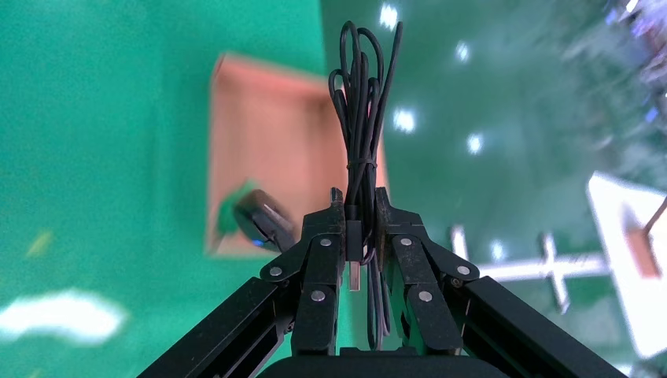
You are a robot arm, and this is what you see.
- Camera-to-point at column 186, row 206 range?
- 15.7 inches.
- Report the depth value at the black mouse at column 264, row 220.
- 16.0 inches.
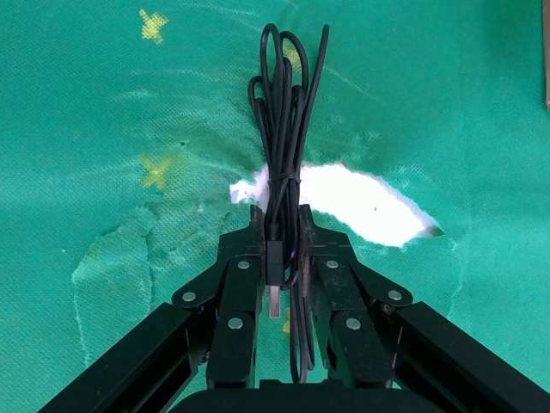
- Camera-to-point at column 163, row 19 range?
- 7.0 inches.
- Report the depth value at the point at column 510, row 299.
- 8.6 inches.
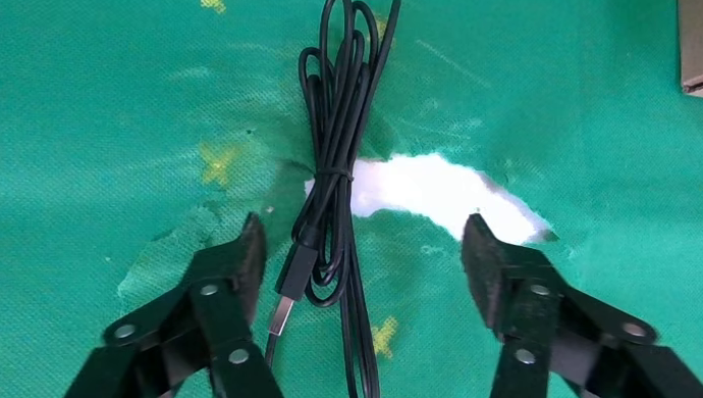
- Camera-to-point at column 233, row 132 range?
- 6.8 inches.
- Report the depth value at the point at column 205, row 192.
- 6.7 inches.
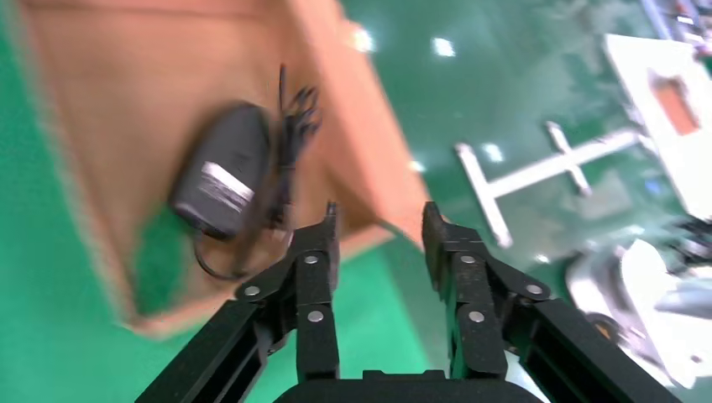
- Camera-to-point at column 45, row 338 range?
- 8.4 inches.
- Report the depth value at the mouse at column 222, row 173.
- 10.8 inches.
